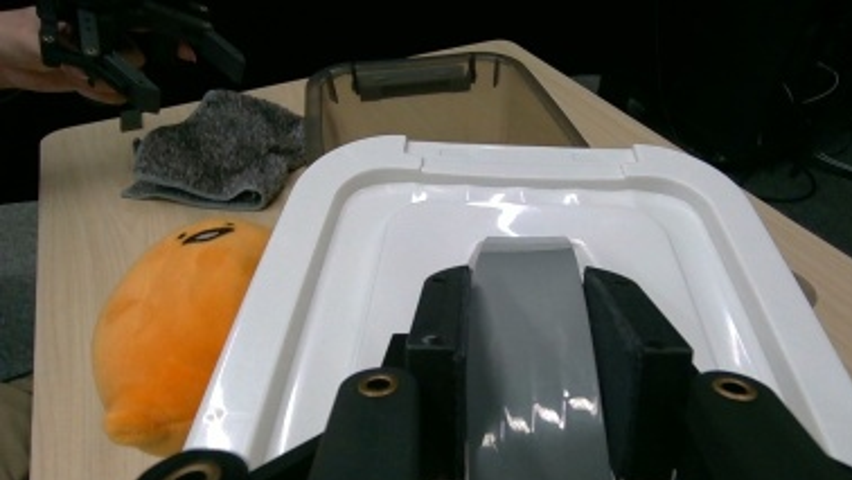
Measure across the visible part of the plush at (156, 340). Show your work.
Actual size ≈ 12.7 cm
Edge pixels: (115, 442), (207, 219)
Apparent size = √((207 - 115)² + (442 - 219)²) = 241 px
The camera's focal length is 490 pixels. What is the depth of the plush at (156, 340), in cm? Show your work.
Distance = focal length · actual size / apparent size = 490 · 12.7 / 241 = 25.8 cm
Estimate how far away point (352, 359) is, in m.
0.120
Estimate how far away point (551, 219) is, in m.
0.175
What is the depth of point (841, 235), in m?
1.503
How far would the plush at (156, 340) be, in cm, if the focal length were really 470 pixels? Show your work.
Distance = focal length · actual size / apparent size = 470 · 12.7 / 241 = 24.8 cm
